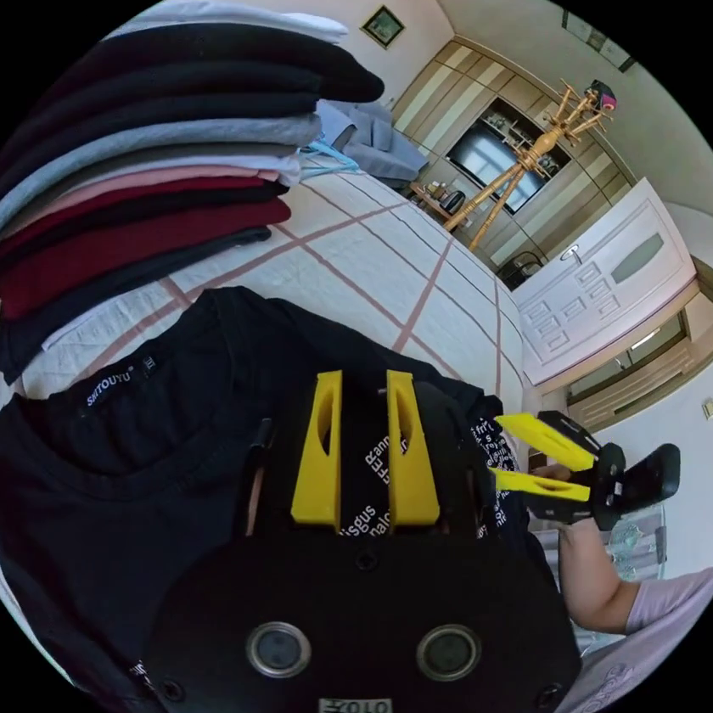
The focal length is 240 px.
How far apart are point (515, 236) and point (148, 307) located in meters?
4.022

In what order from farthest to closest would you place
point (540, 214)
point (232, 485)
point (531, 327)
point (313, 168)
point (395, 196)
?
point (540, 214) > point (531, 327) > point (395, 196) > point (313, 168) > point (232, 485)

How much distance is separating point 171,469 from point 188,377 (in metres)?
0.068

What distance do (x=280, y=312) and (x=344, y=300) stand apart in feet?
0.362

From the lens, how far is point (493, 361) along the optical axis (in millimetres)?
419

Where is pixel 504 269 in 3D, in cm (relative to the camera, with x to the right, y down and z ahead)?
(195.6, -119.4, 271.6)

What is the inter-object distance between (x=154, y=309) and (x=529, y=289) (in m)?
2.463

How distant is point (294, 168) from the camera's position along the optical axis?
20.2 cm

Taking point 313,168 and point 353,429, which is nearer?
point 353,429

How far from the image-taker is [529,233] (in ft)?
8.852

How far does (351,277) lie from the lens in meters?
0.338

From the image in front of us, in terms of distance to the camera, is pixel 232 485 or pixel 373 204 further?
pixel 373 204

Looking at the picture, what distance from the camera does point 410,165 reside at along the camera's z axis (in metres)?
2.446

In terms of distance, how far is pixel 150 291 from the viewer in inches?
7.20

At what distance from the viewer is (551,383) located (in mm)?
1999

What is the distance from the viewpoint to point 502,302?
637 mm

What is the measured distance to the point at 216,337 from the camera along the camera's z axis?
0.576 feet

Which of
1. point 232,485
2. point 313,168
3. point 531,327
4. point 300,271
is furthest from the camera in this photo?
point 531,327

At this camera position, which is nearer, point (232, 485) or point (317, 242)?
point (232, 485)

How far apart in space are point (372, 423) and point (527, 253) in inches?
143.29

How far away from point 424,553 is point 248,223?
30.6cm

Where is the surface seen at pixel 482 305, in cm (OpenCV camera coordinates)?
(30.7, -12.8, 53.2)

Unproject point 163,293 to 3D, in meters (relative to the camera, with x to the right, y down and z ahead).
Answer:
(-0.194, -0.068, 0.190)
